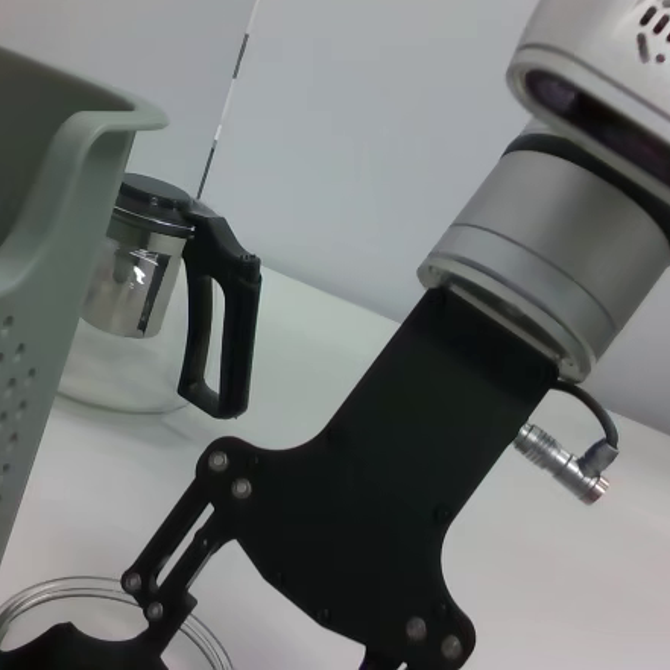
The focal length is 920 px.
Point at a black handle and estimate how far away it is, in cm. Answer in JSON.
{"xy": [214, 255], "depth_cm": 48.3}
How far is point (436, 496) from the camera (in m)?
0.253
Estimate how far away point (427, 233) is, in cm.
87.1
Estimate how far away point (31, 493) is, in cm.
41.7
